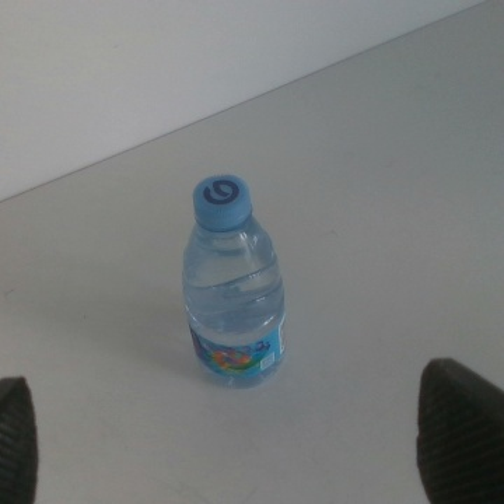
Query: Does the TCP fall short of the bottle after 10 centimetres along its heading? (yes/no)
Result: yes
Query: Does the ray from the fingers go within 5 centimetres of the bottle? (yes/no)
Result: no
